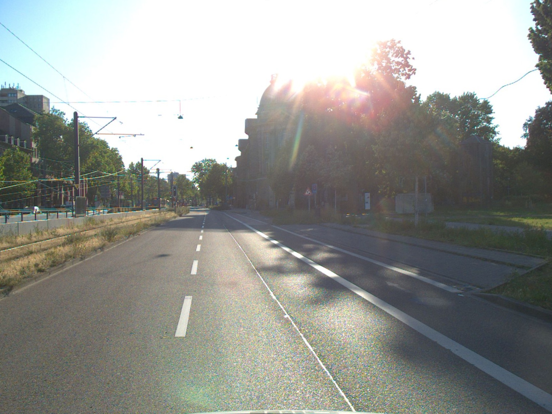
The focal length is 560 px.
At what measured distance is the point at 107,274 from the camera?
12.1 metres

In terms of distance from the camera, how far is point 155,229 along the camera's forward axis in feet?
102

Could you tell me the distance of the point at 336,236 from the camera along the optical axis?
25264 mm

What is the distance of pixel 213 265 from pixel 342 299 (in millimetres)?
5296

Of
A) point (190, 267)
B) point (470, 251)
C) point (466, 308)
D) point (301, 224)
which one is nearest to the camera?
point (466, 308)

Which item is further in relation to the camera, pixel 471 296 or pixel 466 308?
pixel 471 296

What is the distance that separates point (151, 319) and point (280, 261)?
7631mm

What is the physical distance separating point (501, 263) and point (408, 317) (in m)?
7.11

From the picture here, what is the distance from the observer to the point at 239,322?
7372mm

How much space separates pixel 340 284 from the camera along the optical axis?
424 inches

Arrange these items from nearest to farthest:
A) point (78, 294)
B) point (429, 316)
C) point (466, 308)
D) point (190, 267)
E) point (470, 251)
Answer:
1. point (429, 316)
2. point (466, 308)
3. point (78, 294)
4. point (190, 267)
5. point (470, 251)

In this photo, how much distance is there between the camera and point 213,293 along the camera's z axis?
963 centimetres

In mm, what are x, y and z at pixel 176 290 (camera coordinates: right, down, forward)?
(-1776, 1412, 9869)

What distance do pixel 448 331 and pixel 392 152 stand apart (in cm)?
1838

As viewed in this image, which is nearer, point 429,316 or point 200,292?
point 429,316

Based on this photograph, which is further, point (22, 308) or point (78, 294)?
point (78, 294)

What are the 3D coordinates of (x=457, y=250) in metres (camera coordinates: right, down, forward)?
(5.46, 1.26, 16.91)

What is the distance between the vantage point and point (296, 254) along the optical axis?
1714 cm

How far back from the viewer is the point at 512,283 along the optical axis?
30.5 feet

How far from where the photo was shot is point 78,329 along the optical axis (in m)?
6.81

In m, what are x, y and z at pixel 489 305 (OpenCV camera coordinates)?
(3.35, 1.48, 8.81)

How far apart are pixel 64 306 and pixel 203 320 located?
235cm

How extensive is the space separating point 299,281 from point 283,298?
2.21 m
